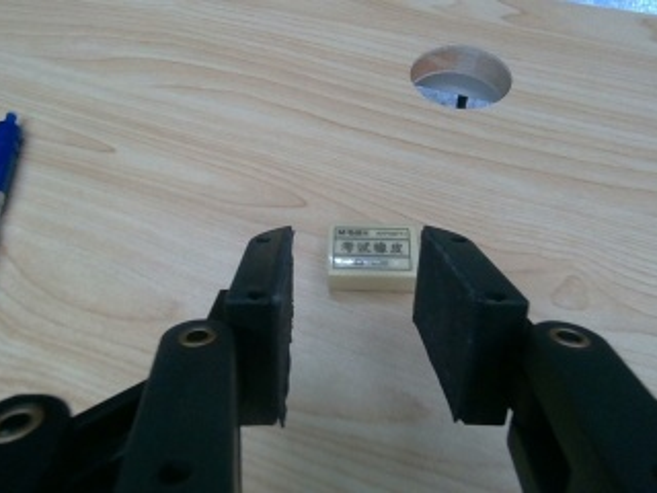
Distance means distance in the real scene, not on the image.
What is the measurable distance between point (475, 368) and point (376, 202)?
115 millimetres

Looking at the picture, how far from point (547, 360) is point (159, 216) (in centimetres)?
16.0

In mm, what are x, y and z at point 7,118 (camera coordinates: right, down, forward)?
(-156, -62, 209)

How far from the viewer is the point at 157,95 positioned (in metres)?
0.227

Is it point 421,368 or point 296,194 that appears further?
point 296,194

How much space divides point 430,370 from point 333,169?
0.094 meters

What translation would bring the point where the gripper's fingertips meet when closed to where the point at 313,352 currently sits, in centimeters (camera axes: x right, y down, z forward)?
(-1.0, 3.0, 3.9)

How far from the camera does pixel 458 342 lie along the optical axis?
81 millimetres

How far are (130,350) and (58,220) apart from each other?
7.3 centimetres

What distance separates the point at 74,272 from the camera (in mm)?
172

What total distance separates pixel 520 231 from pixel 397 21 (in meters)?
0.150

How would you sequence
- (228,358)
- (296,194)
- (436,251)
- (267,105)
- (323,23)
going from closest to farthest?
1. (228,358)
2. (436,251)
3. (296,194)
4. (267,105)
5. (323,23)

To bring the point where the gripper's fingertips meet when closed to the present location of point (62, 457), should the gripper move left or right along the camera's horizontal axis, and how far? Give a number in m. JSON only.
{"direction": "left", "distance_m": 0.037}

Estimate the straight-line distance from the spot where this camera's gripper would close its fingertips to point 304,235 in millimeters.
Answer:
68

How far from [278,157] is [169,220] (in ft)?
0.182

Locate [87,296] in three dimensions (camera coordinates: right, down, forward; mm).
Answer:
(-92, 19, 166)

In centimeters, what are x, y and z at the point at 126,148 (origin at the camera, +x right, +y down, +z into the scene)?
(-9.6, -4.6, 20.7)

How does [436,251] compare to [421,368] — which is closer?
[436,251]

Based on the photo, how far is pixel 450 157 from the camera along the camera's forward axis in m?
0.198

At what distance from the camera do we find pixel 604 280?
164 millimetres

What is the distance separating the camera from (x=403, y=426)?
139 millimetres

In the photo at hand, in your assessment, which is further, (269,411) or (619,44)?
(619,44)

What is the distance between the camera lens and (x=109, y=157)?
0.672 ft

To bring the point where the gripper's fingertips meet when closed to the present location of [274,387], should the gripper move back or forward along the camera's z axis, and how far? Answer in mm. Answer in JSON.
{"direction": "back", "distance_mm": 34}

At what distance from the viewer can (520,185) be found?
189mm

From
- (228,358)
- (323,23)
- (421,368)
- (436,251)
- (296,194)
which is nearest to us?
(228,358)

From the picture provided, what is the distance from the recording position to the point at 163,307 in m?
0.162
